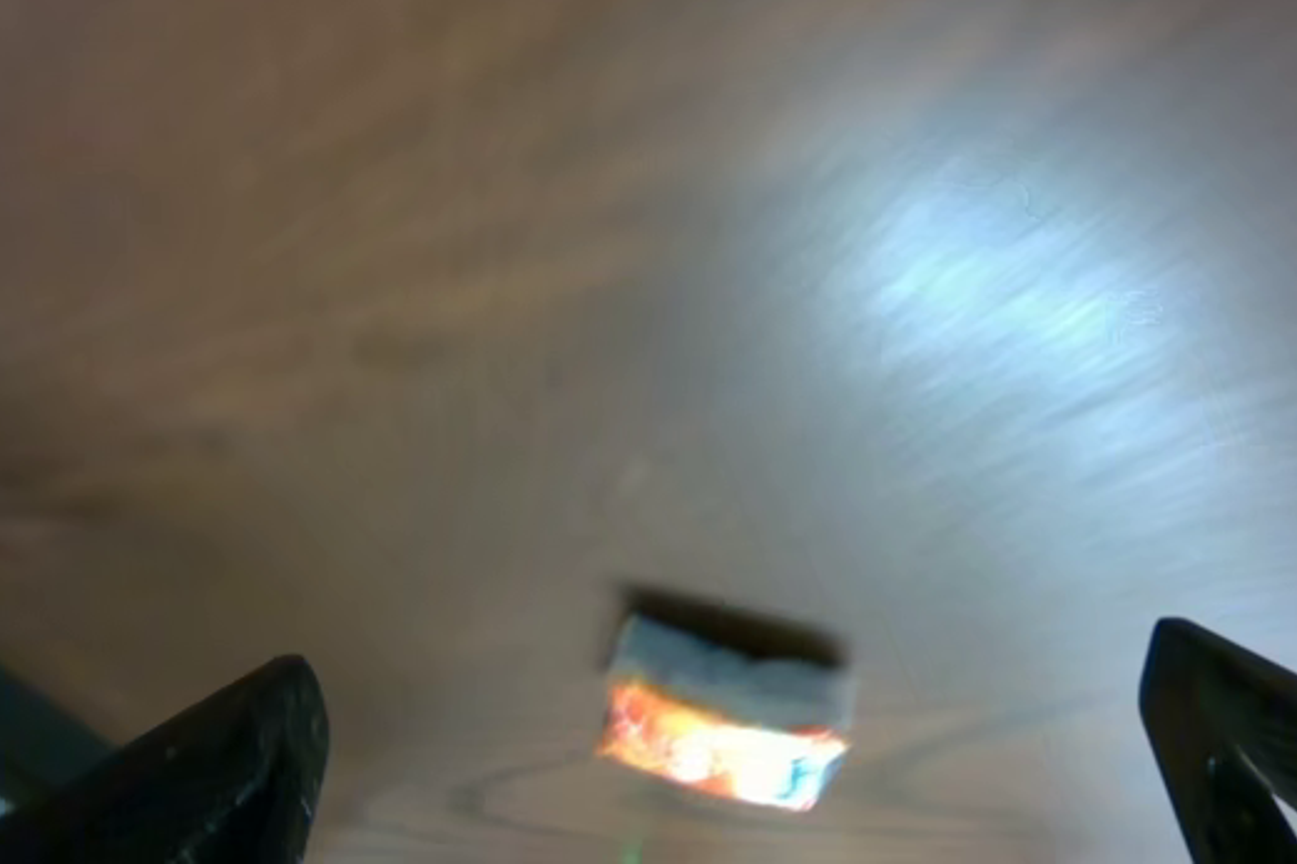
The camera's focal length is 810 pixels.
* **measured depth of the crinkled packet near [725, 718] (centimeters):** 22.8
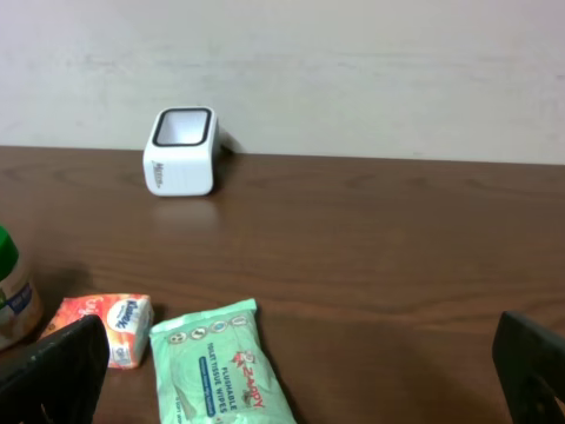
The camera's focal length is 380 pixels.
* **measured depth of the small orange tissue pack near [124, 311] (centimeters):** 28.6
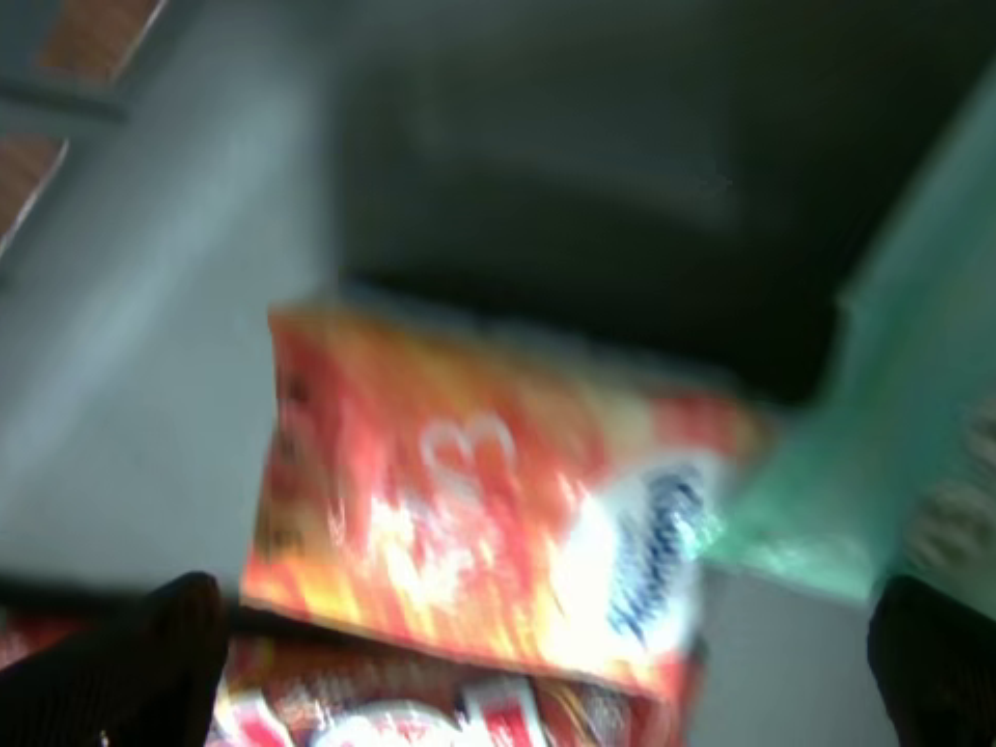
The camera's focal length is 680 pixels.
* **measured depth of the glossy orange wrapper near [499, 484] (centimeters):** 9.6
